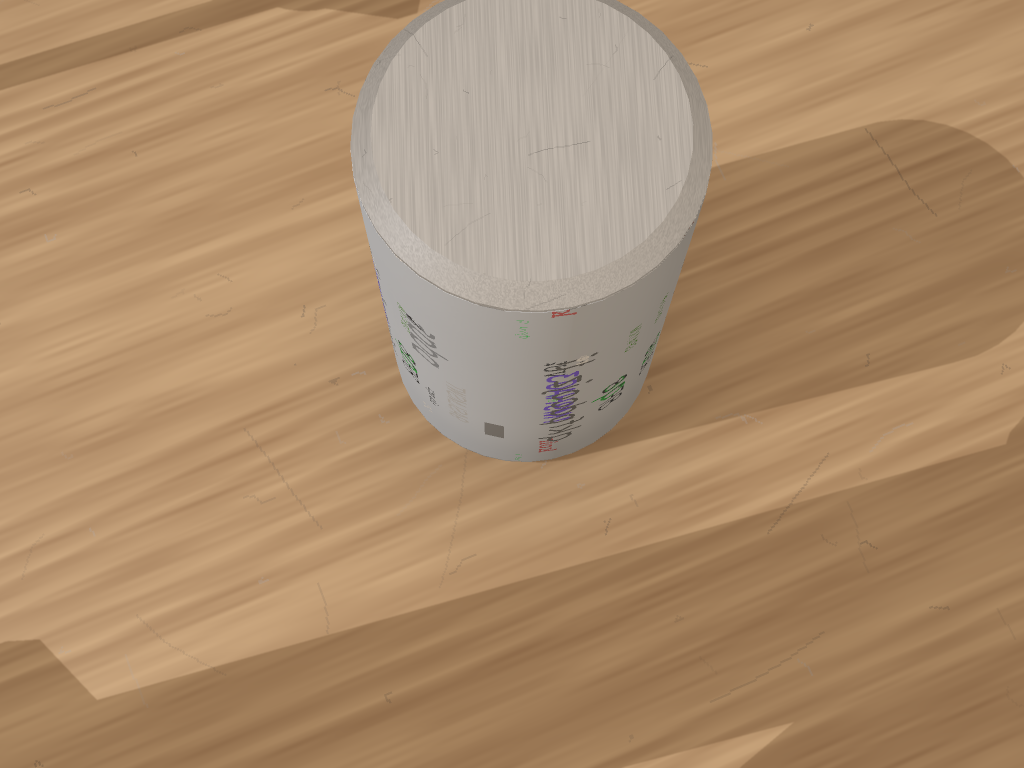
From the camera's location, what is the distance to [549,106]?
26.3 cm

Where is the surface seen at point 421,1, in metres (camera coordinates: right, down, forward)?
(-0.025, -0.107, 0.407)

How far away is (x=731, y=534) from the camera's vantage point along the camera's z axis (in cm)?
36.5

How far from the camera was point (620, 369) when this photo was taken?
1.027ft

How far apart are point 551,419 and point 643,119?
0.09 m

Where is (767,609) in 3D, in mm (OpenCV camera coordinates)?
(63, 56, 360)

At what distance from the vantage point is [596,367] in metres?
0.30

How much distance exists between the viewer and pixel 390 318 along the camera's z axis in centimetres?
31.7

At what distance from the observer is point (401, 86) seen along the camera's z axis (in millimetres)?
264

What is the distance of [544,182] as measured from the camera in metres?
0.26

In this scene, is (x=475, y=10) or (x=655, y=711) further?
(x=655, y=711)

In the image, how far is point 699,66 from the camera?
402 mm

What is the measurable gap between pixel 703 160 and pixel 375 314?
0.14 m

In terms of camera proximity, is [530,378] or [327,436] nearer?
[530,378]

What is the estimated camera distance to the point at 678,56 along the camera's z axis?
0.883 ft

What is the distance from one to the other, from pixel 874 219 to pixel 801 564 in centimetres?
9.6

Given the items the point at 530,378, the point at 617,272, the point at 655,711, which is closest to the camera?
the point at 617,272

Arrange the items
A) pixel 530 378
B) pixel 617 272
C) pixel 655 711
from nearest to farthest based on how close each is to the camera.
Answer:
1. pixel 617 272
2. pixel 530 378
3. pixel 655 711

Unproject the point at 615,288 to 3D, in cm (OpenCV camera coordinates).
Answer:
(1.8, -1.7, 25.7)

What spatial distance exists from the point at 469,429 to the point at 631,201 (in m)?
0.10

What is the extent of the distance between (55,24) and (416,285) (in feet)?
0.64

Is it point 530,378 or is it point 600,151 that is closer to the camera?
point 600,151

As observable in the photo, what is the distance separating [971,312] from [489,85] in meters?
0.17
